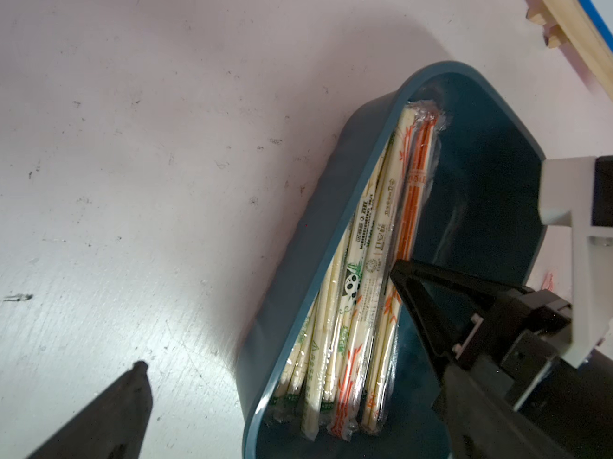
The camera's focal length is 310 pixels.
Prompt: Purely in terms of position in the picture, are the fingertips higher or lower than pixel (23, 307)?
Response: lower

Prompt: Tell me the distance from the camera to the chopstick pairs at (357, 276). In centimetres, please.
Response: 22.5 centimeters

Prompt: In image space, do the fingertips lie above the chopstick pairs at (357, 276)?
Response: no

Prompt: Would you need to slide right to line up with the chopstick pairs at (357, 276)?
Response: yes

